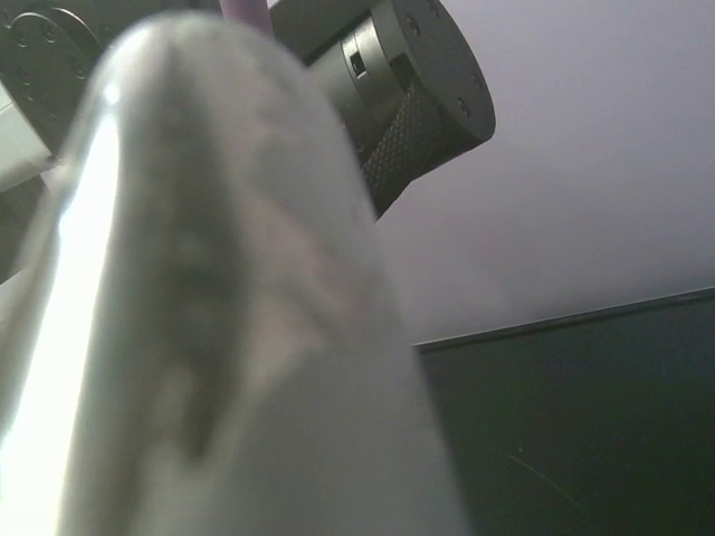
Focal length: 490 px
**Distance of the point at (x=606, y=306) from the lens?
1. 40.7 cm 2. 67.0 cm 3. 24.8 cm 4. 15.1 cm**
2

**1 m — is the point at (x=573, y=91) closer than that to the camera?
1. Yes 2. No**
1

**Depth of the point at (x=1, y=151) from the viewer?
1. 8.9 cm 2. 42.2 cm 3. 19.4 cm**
3

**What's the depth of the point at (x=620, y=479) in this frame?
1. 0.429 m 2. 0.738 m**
1

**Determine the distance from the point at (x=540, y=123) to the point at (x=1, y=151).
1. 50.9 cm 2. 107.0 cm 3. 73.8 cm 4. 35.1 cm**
1

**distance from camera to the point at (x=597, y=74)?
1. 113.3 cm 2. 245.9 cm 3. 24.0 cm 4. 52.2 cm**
4

